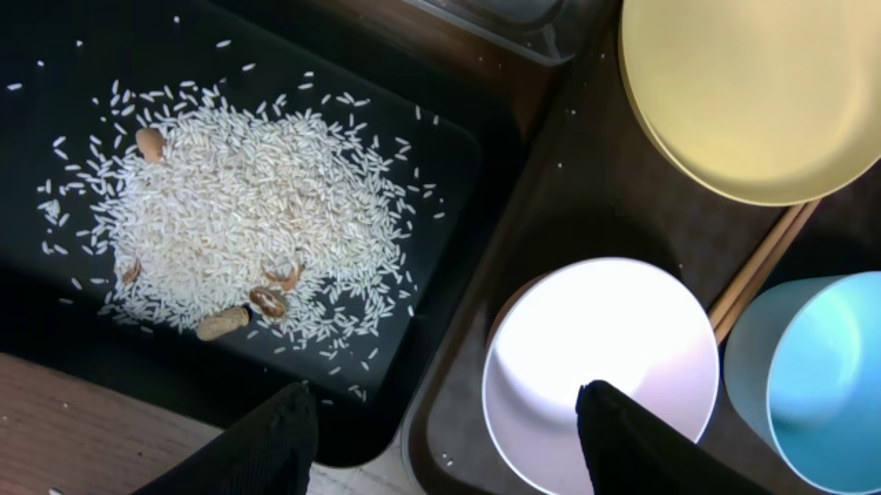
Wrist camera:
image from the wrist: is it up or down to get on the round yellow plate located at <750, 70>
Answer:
up
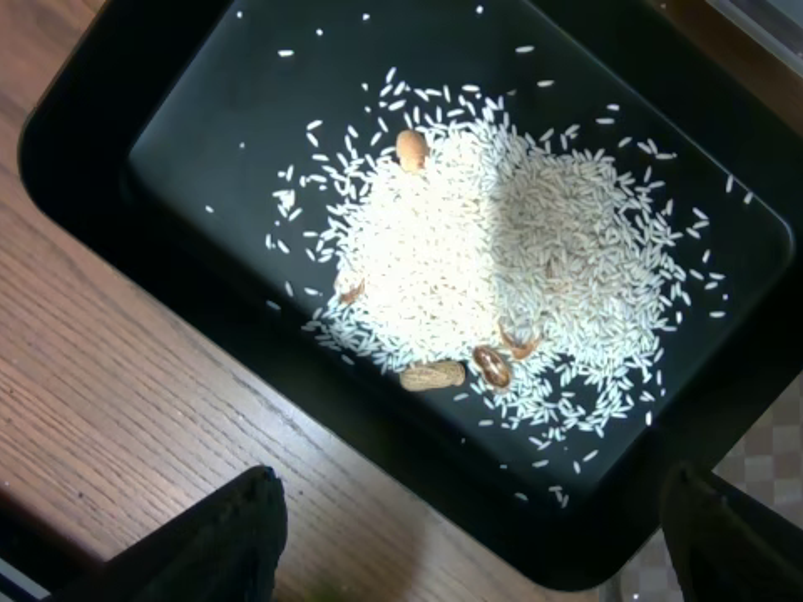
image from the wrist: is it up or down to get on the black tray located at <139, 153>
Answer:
up
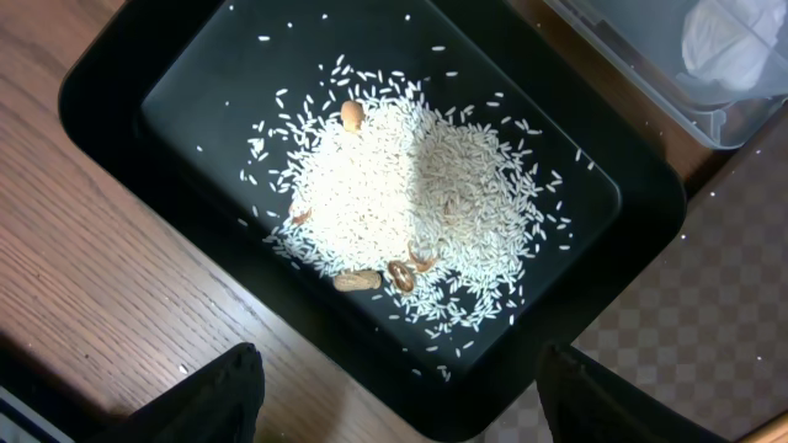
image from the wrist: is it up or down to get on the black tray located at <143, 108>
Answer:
up
